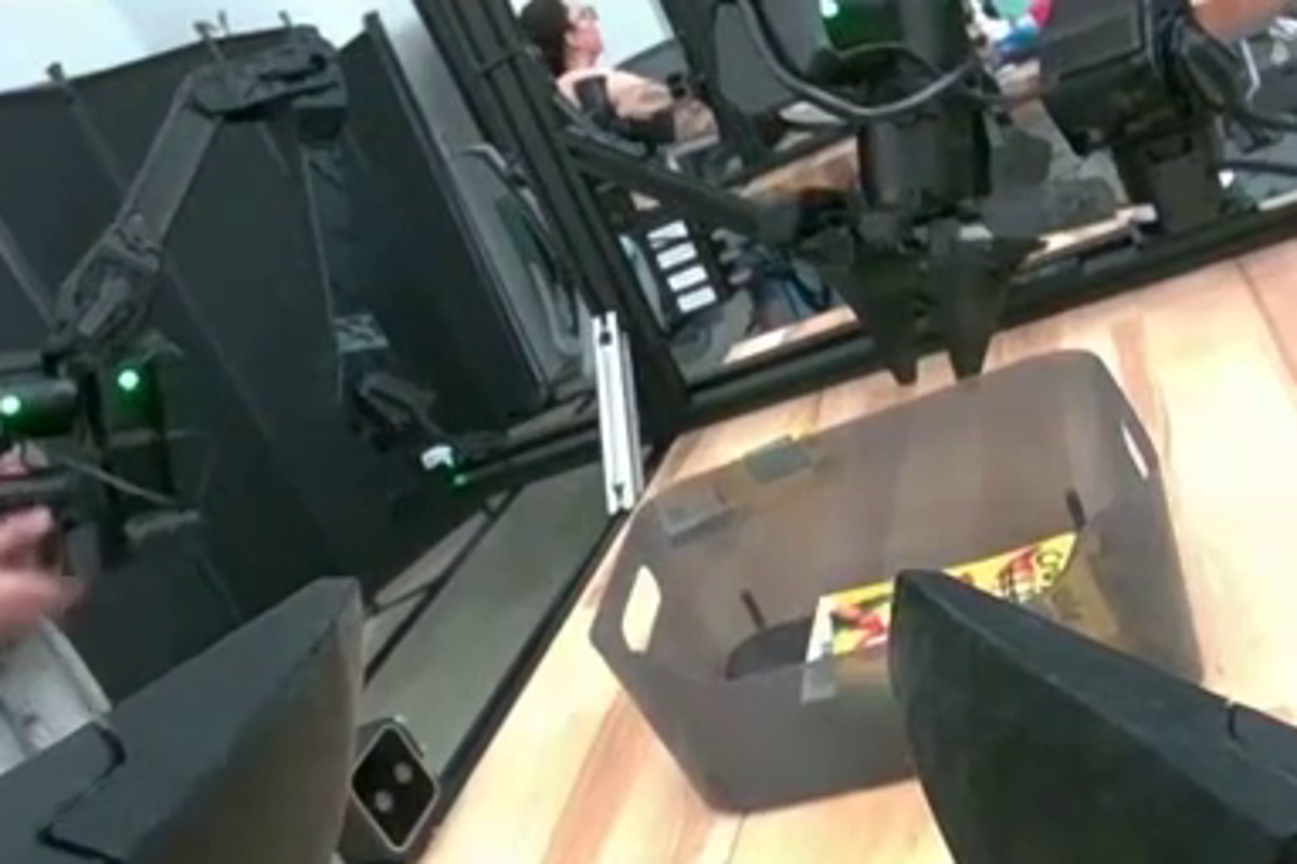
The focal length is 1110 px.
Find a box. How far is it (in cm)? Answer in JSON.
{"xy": [990, 482], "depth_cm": 43.8}
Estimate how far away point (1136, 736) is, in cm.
7.4
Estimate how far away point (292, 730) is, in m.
0.079
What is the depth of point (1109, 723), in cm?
7.7
